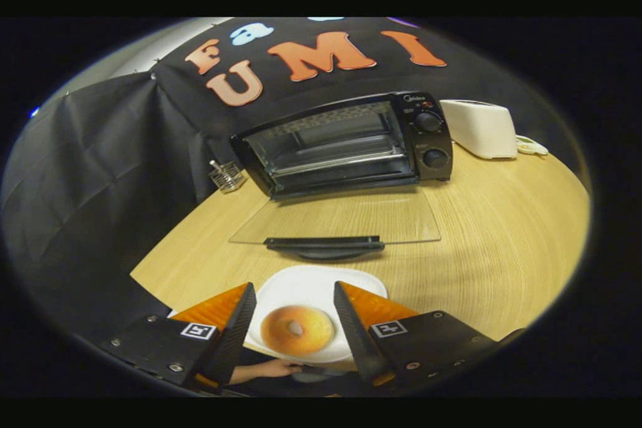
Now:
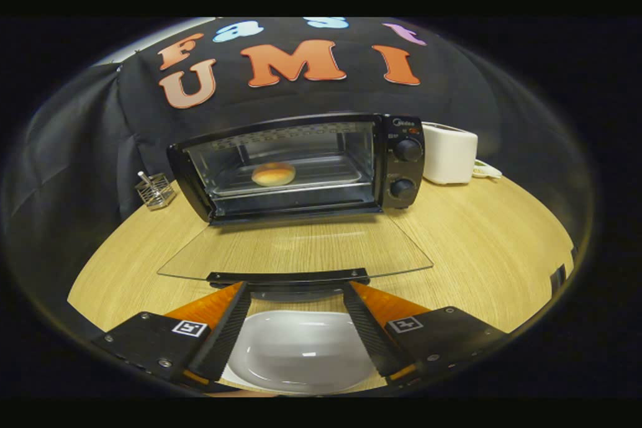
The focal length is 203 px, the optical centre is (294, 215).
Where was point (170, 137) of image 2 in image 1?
[234, 131]
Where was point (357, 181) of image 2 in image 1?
[391, 153]
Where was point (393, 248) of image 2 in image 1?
[423, 215]
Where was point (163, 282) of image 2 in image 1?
[225, 247]
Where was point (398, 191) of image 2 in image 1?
[430, 160]
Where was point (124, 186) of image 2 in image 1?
[199, 175]
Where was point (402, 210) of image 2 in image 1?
[443, 182]
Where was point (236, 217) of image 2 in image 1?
[293, 191]
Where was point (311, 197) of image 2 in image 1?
[353, 171]
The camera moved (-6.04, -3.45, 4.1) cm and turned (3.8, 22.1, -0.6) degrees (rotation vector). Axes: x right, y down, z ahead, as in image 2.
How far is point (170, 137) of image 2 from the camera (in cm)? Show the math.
In image 1: (234, 131)
Lens distortion: too large to triangulate
Estimated depth: about 81.6 cm
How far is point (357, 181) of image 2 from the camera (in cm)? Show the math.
In image 1: (391, 153)
Lens distortion: too large to triangulate
Estimated depth: about 30.8 cm
